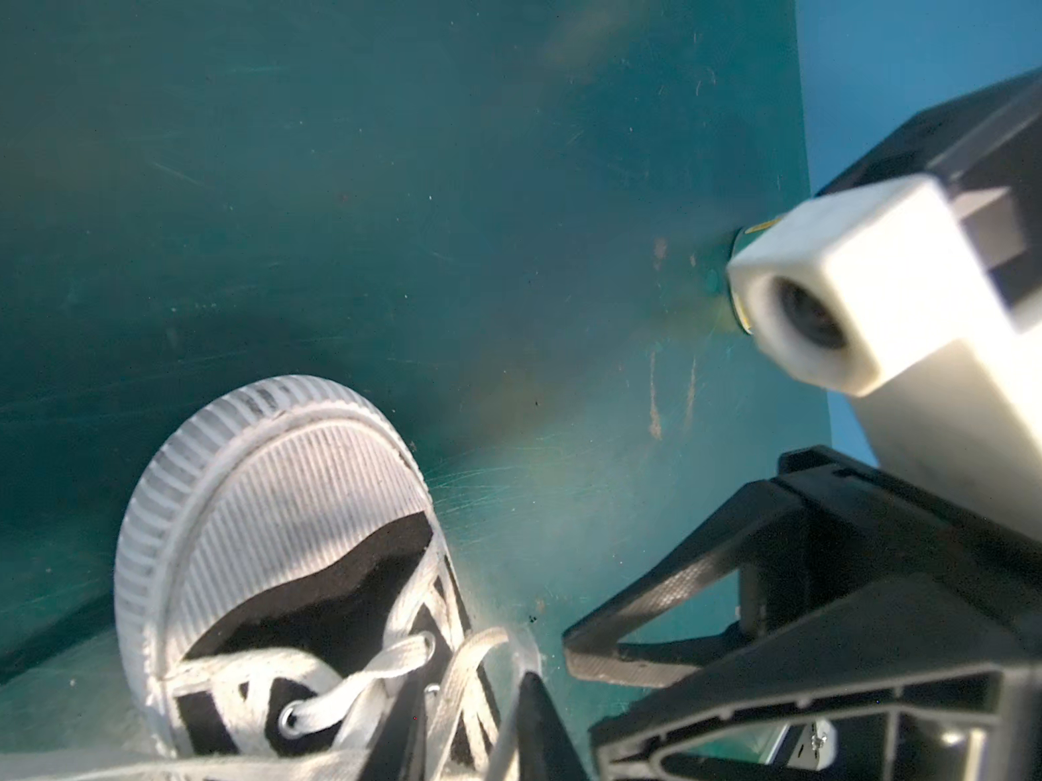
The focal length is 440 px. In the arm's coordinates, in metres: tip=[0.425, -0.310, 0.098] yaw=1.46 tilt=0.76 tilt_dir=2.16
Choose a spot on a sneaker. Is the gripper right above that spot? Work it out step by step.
Sneaker: pixel (288, 597)
Going straight down, the gripper lands at: (383, 624)
Offset right in the image ≈ -0.026 m
Offset up in the image ≈ 0.012 m
Image right, in the arm's axes = (cos(yaw), sin(yaw)) = (cos(1.46), sin(1.46)) = (0.111, 0.994)
Image up, in the arm's axes = (-sin(yaw), cos(yaw)) = (-0.994, 0.111)
Move = offset right × image right + offset up × image up = -0.026 × (0.111, 0.994) + 0.012 × (-0.994, 0.111) = (-0.015, -0.025) m
Goal = tip + move = (0.425, -0.310) + (-0.015, -0.025) = (0.410, -0.335) m
Length of the move = √((-0.015)² + (-0.025)²) = 0.029 m
Lined up (within 0.02 m)? 0.029 ≥ 0.02, so no
